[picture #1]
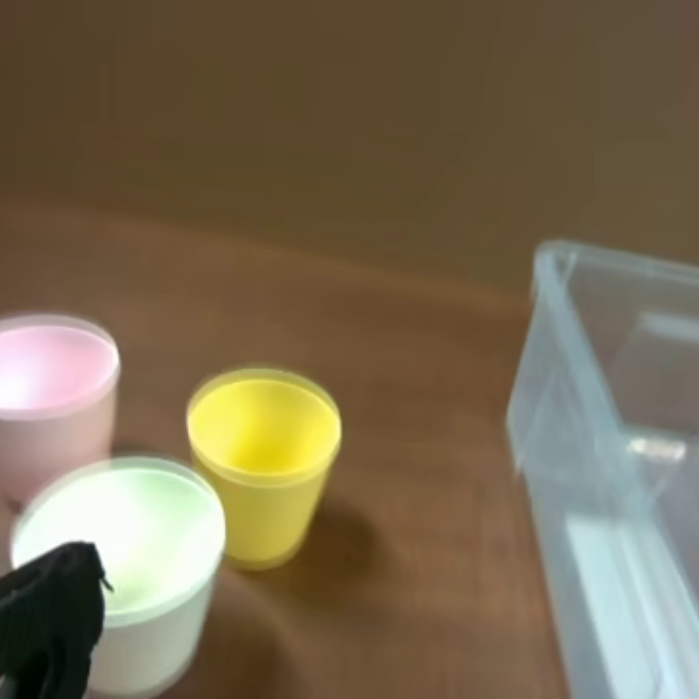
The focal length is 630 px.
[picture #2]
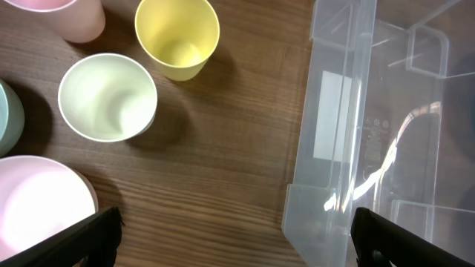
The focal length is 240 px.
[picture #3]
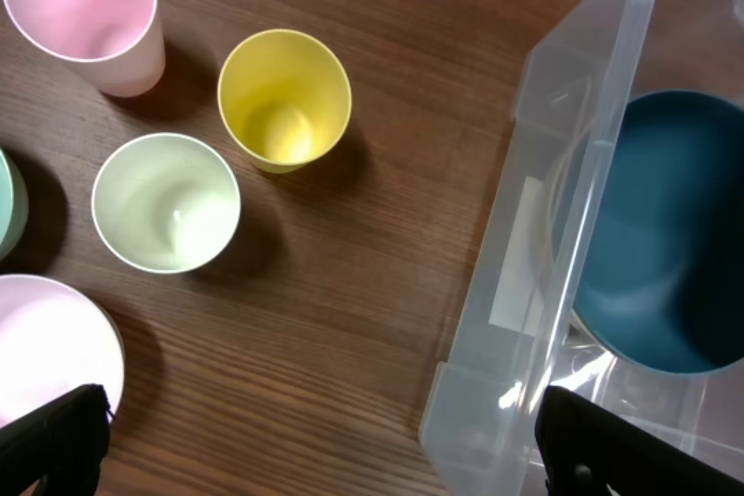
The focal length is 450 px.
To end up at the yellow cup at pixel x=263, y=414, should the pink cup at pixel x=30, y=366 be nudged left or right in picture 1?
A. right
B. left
A
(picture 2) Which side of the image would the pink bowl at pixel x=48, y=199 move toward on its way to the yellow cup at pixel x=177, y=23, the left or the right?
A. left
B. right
B
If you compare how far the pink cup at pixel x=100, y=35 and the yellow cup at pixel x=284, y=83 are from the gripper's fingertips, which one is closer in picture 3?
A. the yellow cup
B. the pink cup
A
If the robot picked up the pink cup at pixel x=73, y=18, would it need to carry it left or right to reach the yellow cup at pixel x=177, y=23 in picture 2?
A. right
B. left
A
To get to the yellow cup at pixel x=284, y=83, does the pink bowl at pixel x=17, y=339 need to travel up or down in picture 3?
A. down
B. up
B
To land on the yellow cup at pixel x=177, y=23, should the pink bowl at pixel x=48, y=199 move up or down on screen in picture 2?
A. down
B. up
B
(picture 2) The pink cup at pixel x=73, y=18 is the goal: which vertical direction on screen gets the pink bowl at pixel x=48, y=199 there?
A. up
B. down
A
